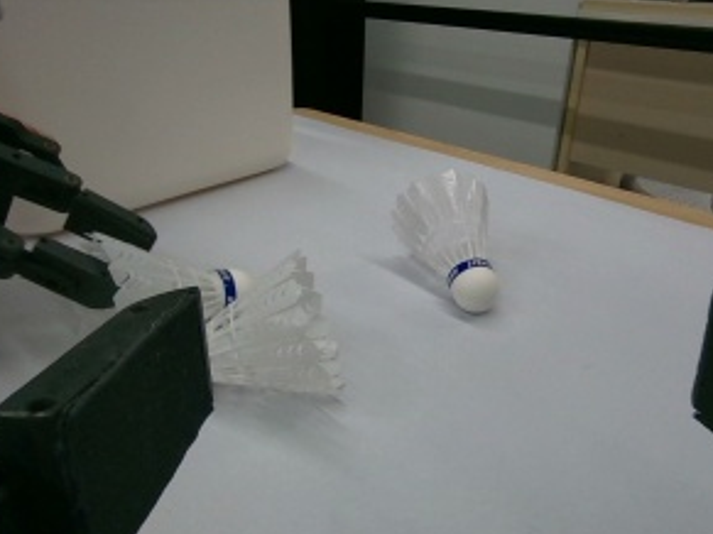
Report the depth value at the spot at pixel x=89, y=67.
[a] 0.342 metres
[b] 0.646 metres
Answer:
[a] 0.342 metres
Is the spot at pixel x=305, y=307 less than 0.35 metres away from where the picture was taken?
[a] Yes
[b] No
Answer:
[a] Yes
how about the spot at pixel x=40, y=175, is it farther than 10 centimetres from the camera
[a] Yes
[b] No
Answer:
[a] Yes
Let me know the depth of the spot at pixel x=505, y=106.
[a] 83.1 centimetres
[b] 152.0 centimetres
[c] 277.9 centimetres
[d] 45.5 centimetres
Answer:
[b] 152.0 centimetres
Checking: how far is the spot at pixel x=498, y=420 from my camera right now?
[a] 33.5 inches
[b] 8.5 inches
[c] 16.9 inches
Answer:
[b] 8.5 inches
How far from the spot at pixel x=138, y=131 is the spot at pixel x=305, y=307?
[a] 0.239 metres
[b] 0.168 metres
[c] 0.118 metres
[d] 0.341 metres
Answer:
[a] 0.239 metres
